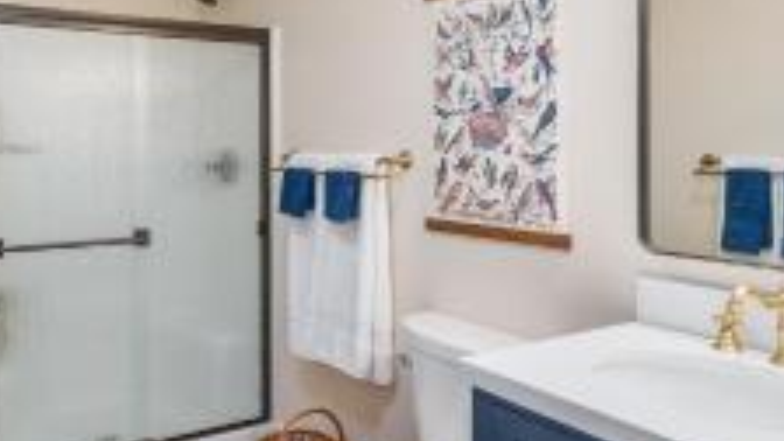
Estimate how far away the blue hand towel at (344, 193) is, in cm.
256.2
